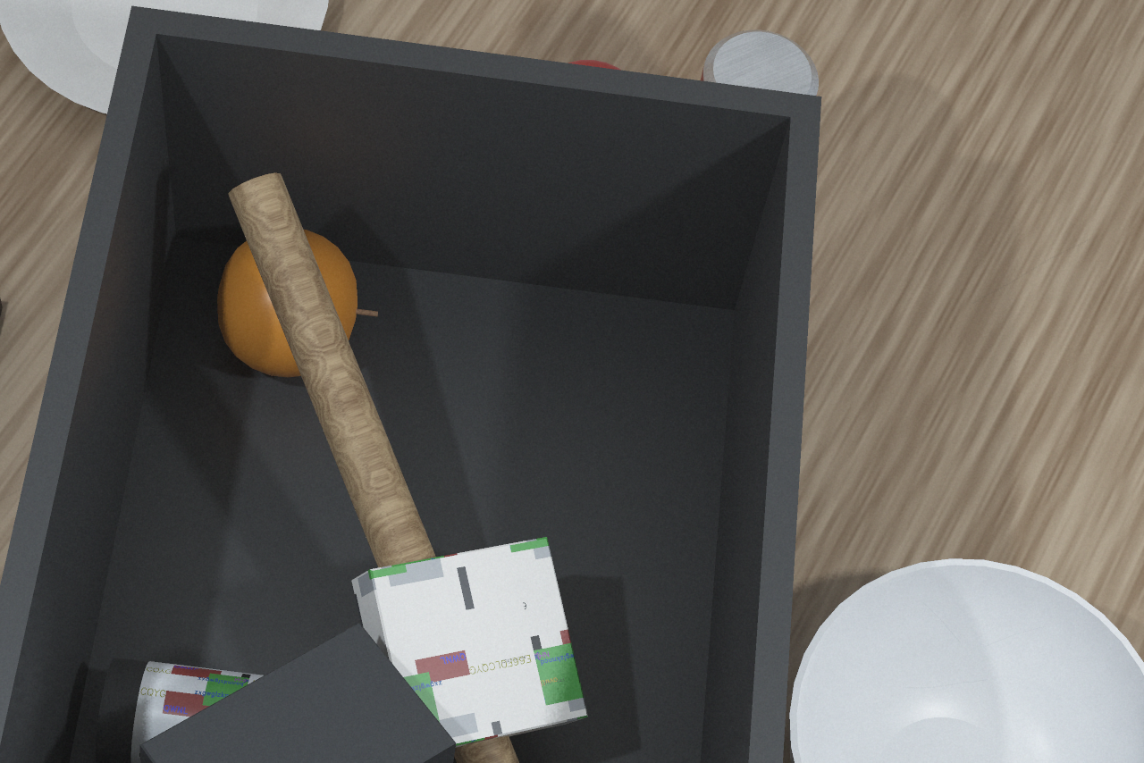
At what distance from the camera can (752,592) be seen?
0.99 metres

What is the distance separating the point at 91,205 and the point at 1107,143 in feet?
1.80

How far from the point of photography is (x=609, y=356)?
3.927ft

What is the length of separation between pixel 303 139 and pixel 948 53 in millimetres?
374

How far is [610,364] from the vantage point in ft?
3.92

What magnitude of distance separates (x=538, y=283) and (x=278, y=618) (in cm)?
21.5

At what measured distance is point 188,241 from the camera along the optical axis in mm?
1207

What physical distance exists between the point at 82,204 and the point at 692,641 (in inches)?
14.52

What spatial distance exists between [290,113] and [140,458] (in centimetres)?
17.8

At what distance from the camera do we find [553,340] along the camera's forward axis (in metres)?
1.20

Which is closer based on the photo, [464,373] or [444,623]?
[444,623]

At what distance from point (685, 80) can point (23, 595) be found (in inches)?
14.14

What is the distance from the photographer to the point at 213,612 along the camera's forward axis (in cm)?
111.6

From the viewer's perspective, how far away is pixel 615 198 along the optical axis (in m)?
1.14

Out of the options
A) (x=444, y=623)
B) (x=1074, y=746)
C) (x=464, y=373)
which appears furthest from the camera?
(x=464, y=373)

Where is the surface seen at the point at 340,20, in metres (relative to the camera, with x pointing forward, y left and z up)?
(1.281, 0.119, 0.187)

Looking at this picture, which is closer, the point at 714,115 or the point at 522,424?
the point at 714,115

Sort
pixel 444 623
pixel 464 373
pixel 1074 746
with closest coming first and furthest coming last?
pixel 444 623 → pixel 1074 746 → pixel 464 373

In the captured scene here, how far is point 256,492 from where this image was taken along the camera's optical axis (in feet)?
3.76

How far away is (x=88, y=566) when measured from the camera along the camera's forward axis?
1.06 meters

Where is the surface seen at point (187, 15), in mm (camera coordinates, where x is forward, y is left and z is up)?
(1067, 165, 157)

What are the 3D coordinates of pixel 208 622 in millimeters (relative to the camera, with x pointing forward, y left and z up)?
(1114, 163, -108)

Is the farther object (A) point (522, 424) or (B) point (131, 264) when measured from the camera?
(A) point (522, 424)
